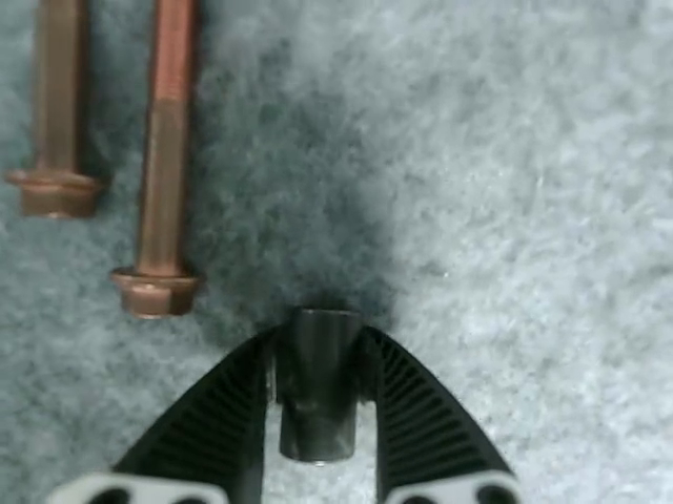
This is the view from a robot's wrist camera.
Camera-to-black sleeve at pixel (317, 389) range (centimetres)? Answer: 10.3 centimeters
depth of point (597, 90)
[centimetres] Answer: 11.7 centimeters
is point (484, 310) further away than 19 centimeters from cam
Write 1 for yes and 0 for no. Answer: 0
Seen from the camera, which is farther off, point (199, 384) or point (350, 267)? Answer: point (350, 267)
